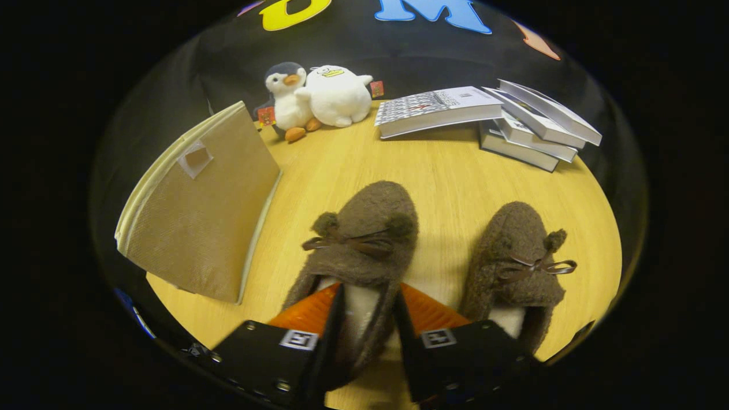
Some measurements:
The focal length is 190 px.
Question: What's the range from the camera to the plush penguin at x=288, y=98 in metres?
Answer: 0.338 m

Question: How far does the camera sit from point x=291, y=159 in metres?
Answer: 0.370 m

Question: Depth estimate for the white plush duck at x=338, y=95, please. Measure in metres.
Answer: 0.341 m

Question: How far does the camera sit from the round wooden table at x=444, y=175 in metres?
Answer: 0.256 m

